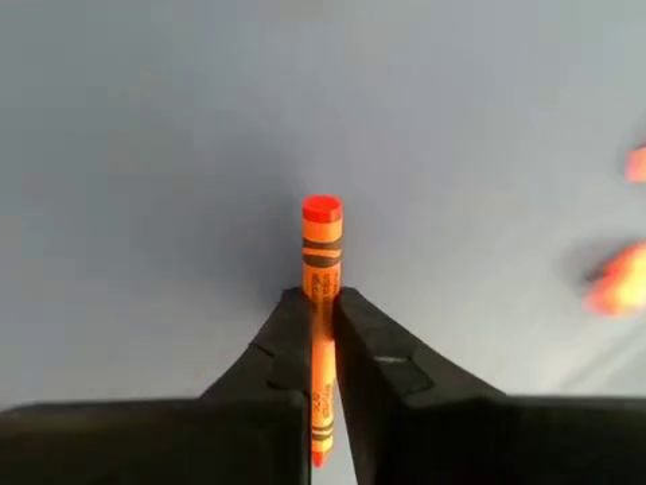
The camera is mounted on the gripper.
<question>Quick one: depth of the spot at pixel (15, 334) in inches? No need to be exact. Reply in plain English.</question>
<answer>The distance between the lens and the spot at pixel (15, 334) is 4 inches.</answer>
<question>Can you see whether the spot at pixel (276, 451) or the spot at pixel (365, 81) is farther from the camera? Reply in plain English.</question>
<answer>When the spot at pixel (276, 451) and the spot at pixel (365, 81) are compared by camera distance, the farther is the spot at pixel (365, 81).</answer>
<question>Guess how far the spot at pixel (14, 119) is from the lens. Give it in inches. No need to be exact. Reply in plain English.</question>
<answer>The spot at pixel (14, 119) has a depth from the camera of 3 inches.</answer>
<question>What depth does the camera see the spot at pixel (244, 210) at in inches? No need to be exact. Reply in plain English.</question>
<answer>From the lens, the spot at pixel (244, 210) is about 4 inches away.</answer>
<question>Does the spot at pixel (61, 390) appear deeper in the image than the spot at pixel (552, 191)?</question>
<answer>no</answer>
